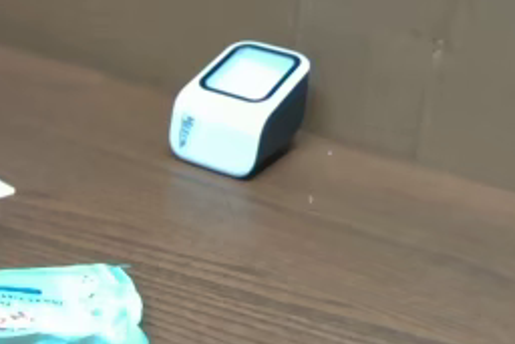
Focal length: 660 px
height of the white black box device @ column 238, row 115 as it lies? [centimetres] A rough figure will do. 9
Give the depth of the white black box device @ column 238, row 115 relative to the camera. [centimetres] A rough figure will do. 56
